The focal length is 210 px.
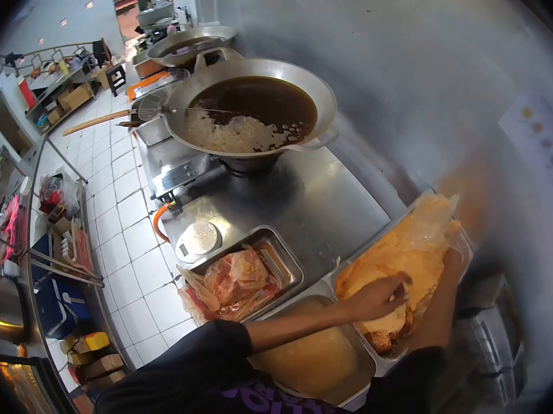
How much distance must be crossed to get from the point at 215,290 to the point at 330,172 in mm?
577

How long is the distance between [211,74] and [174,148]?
333mm

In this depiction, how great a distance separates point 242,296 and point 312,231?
0.304 m

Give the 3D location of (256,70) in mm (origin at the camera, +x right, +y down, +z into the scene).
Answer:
(-75, -502, 659)

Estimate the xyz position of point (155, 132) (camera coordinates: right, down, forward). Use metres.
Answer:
(-0.496, -0.303, 0.730)

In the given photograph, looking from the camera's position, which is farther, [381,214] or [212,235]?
[381,214]

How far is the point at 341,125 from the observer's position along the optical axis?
2.812ft

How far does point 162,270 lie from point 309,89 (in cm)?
146.8

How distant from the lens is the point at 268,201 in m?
0.741

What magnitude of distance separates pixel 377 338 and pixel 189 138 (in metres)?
0.741

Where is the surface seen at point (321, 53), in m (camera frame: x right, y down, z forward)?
(0.204, -0.703, 0.769)

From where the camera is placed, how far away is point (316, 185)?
0.764 meters

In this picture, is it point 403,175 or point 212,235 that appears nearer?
point 212,235

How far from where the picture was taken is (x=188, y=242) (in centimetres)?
60.0

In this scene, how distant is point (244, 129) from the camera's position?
54.7 cm

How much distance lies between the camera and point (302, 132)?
56.0cm

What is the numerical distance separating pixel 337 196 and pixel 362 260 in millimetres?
252

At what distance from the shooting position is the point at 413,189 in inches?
28.70

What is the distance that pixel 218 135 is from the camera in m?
0.536

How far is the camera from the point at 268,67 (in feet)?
2.158
